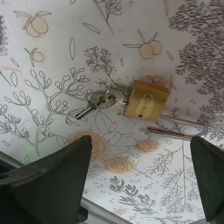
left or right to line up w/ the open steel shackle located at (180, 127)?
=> Right
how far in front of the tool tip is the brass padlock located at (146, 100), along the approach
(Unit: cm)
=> 1.7 cm
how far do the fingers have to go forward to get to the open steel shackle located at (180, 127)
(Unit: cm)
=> 2.5 cm
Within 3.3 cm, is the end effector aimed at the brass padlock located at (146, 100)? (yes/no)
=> Yes
